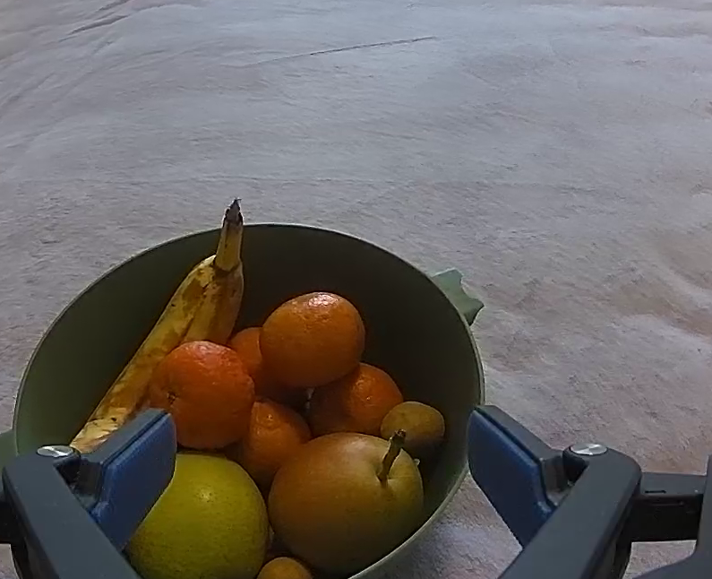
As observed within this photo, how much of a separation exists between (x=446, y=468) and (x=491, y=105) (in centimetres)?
41.7

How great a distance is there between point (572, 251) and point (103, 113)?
46.4cm

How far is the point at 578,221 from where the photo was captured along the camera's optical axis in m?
0.452

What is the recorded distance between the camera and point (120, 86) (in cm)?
66.5

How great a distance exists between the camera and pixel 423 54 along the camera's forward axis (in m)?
0.685

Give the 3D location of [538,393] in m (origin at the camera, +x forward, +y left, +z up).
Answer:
(0.348, -0.098, -0.056)

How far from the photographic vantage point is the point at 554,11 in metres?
0.786

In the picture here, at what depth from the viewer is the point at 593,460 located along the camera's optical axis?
3.93 inches

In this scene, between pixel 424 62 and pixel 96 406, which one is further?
pixel 424 62

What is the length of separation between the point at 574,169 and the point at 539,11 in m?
0.395

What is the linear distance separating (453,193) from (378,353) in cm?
19.2

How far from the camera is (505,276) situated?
0.416 m

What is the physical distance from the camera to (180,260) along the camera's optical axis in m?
0.329

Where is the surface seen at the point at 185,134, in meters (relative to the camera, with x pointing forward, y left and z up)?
(0.573, 0.151, 0.138)

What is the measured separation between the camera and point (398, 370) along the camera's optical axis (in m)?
0.327

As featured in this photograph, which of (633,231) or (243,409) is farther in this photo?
(633,231)

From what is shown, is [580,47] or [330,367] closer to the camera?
[330,367]
